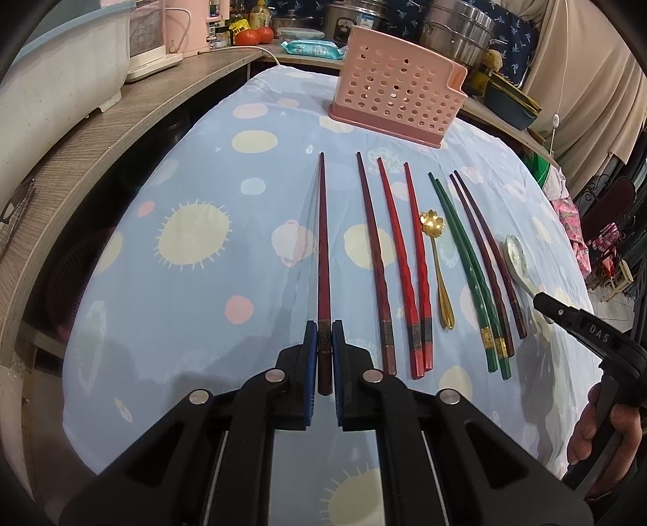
(1) How far away does pixel (227, 177) sit from the point where this was shot? No need to be exact. Don't use digits.
Solution: Two hundred nineteen millimetres
(2) Distance from camera: which is greater, pixel (273, 189) or pixel (468, 314)?
Solution: Pixel (273, 189)
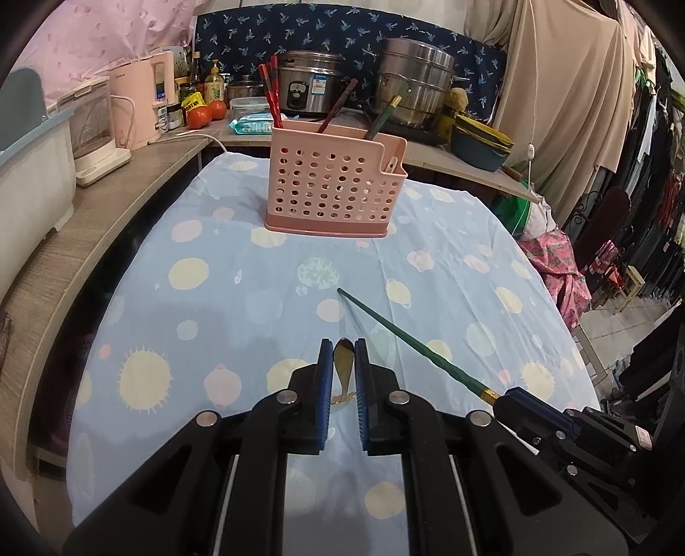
(3) How far away does pixel (388, 337) sit from the point where this was shot? No need to be exact. Don't use digits.
Solution: Two hundred seventy-five millimetres
(4) Distance from camera: which is greater, pixel (348, 419) or pixel (406, 195)?
Solution: Pixel (406, 195)
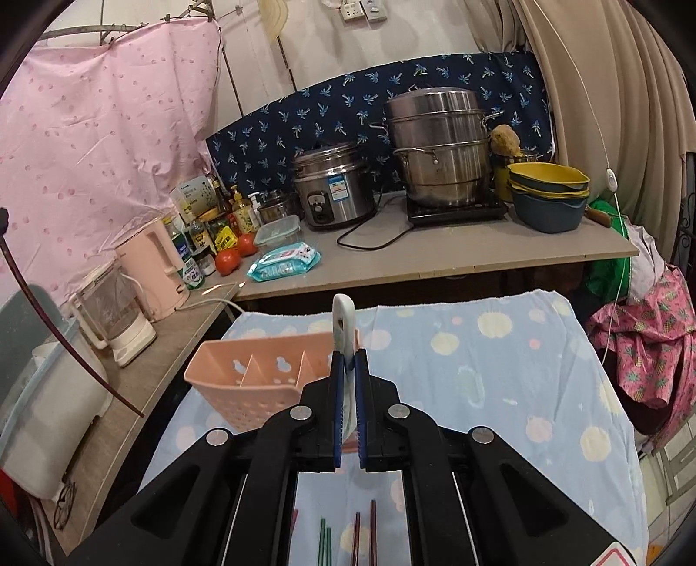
(5) How far away does pixel (418, 373) sit from the point where this was shot? No need to be exact. Don't use digits.
Solution: Three hundred fifty-eight millimetres
(6) Distance from camera: which is greater, pixel (289, 428) or pixel (135, 276)?
Solution: Pixel (135, 276)
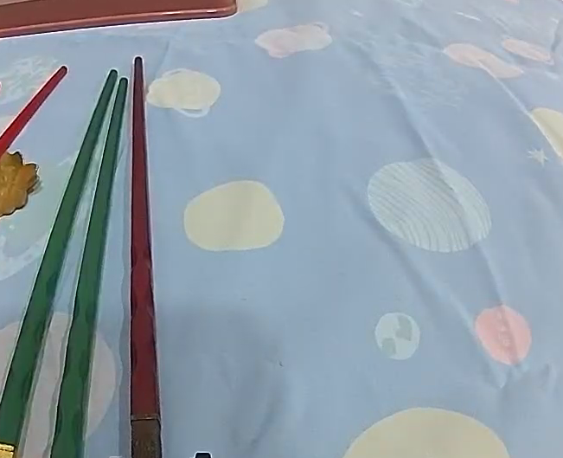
(7) How far away does pixel (384, 231) sit from the point where this was shot? No need to be exact. Don't use digits.
Solution: One hundred eighty millimetres
(8) Distance from camera: which is greater, pixel (75, 272) or pixel (323, 370)?
Solution: Pixel (75, 272)
